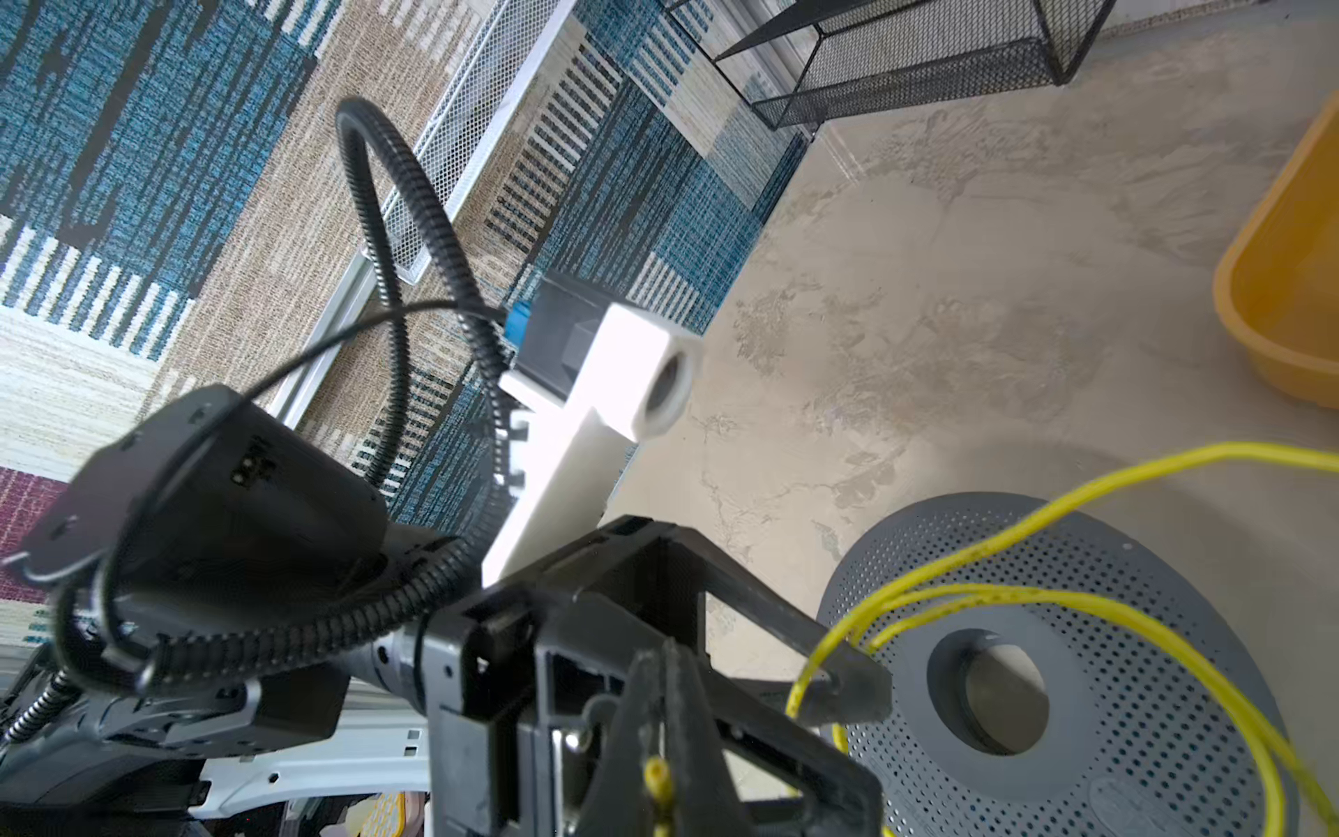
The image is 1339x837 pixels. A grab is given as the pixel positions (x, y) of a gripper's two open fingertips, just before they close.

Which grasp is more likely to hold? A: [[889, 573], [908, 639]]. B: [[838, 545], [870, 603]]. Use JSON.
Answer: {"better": "A", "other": "finger_hits_object"}

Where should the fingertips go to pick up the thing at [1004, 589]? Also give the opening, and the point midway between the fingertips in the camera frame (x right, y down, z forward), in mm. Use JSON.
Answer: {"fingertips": [[916, 564], [932, 660]], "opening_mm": 41, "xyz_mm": [125, 88, 224]}

